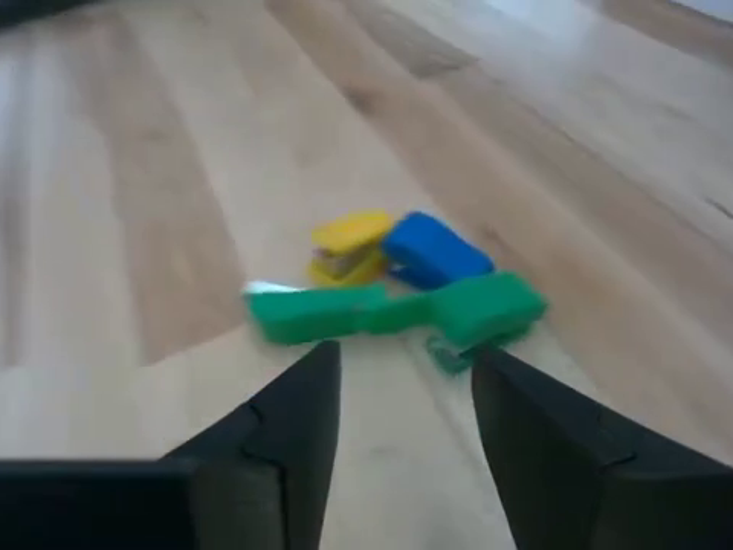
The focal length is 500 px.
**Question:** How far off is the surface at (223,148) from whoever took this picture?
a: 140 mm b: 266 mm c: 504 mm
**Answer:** b

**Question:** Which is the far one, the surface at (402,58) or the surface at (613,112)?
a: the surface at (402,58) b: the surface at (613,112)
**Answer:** a

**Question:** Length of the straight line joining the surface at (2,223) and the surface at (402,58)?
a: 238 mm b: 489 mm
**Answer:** a

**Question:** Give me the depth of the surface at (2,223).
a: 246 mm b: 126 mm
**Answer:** a

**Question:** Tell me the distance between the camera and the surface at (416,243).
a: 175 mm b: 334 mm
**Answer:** a

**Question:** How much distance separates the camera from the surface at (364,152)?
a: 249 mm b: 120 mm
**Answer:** a

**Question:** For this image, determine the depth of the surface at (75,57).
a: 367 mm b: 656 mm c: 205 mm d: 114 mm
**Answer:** a

